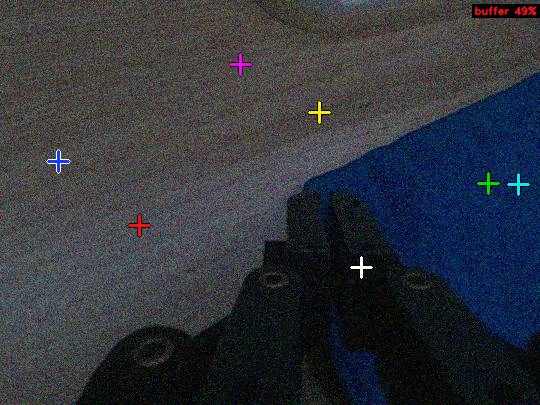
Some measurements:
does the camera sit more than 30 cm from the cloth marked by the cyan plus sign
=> No.
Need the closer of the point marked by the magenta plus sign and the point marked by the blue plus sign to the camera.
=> The point marked by the blue plus sign.
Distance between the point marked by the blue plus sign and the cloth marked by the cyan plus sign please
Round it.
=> 16 cm.
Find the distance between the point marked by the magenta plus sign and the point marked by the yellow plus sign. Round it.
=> 4 cm.
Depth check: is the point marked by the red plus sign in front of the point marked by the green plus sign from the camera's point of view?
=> Yes.
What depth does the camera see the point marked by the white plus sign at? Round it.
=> 8 cm.
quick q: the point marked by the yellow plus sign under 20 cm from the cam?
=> Yes.
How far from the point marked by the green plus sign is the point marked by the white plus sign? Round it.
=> 9 cm.
